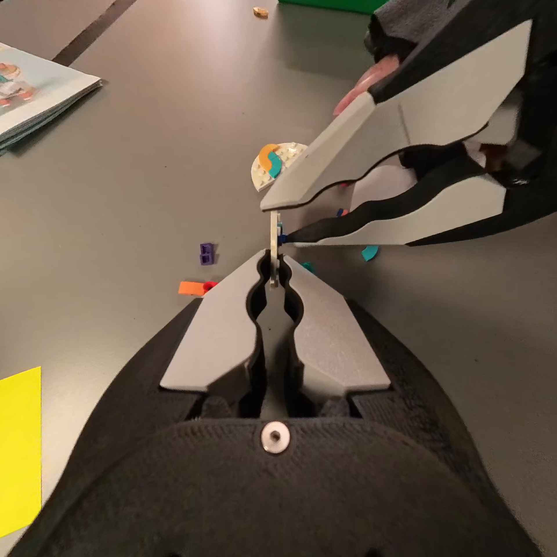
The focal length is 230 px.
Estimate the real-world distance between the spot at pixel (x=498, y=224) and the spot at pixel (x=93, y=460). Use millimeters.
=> 167 mm
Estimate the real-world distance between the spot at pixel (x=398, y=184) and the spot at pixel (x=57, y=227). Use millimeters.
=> 244 mm
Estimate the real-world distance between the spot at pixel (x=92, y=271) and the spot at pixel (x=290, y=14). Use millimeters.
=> 377 mm
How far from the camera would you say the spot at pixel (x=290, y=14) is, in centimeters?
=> 29.1 cm
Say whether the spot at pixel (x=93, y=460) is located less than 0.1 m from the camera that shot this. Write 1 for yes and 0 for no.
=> 1
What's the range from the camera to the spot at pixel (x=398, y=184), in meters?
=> 0.130 m
